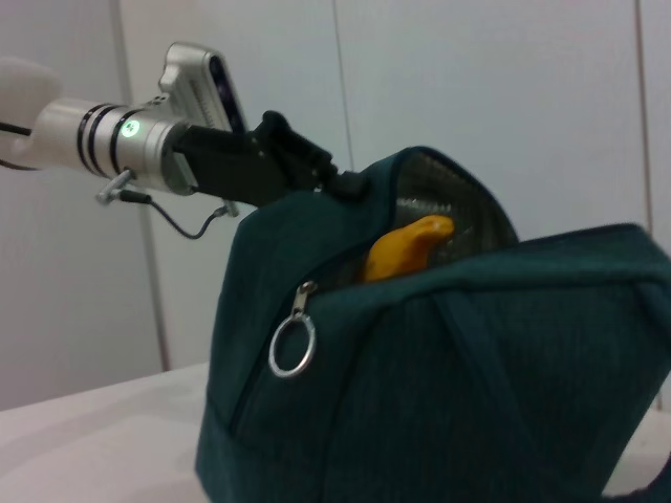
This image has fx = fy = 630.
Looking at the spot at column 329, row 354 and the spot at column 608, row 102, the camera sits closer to the spot at column 329, row 354.
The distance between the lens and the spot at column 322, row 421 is 27.6 cm.
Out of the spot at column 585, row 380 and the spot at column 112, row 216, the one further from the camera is the spot at column 112, row 216.
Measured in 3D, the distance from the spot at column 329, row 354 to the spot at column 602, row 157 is 32.7 cm.
